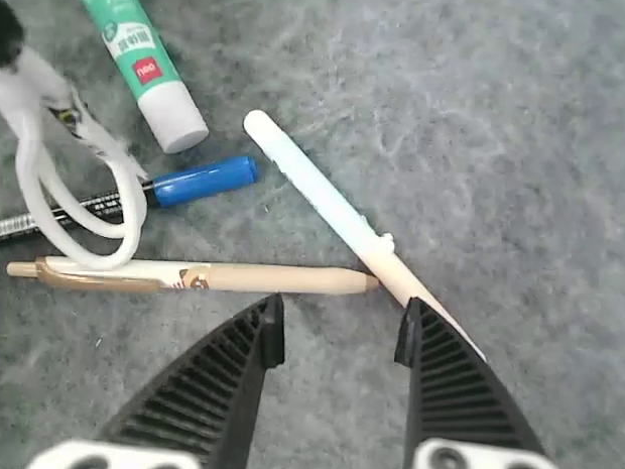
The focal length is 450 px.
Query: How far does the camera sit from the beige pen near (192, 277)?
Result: Roughly 18.4 cm
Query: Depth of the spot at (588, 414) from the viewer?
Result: Roughly 18.8 cm
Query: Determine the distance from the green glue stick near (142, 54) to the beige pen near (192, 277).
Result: Roughly 9.4 cm
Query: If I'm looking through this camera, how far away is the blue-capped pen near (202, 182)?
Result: Roughly 18.9 cm
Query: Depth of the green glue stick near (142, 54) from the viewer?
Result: Roughly 18.9 cm
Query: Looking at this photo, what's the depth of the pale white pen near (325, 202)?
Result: Roughly 18.9 cm
